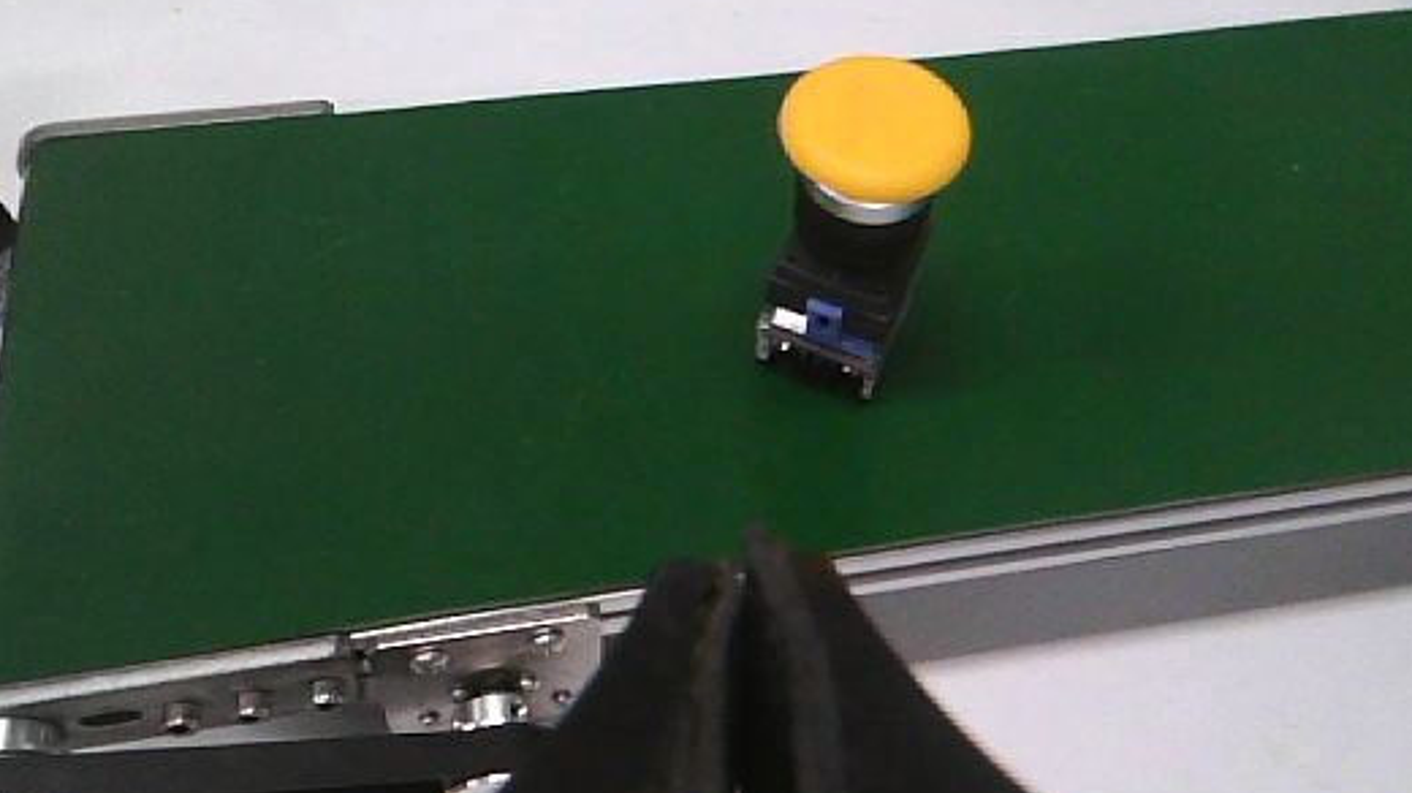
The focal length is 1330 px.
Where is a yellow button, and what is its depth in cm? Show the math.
Pixel: (875, 126)
Edge pixels: (780, 128), (970, 128)
Span in the image = 970 - 780 = 190 px
True span: about 3.7 cm
Distance from the camera = focal length * true span / span in the image = 1330 * 3.7 / 190 = 25.9 cm
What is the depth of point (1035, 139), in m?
0.368
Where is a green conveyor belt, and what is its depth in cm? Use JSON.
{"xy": [357, 370], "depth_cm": 31.3}
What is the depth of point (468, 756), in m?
0.286
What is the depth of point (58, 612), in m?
0.275
